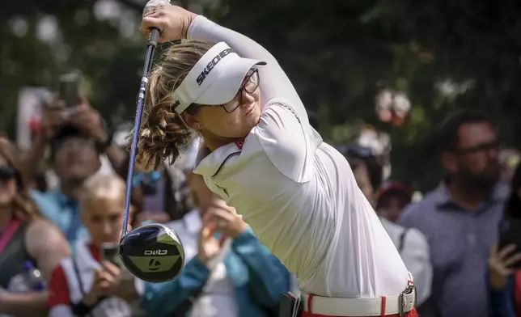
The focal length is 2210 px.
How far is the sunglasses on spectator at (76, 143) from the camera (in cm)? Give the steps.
Endpoints: (56, 147), (95, 147)
Physical size ≈ 25.8 cm
Size in pixels = 95 − 56 = 39 px
Distance = focal length × physical size / size in pixels = 2210 × 25.8 / 39 = 1462.0 cm
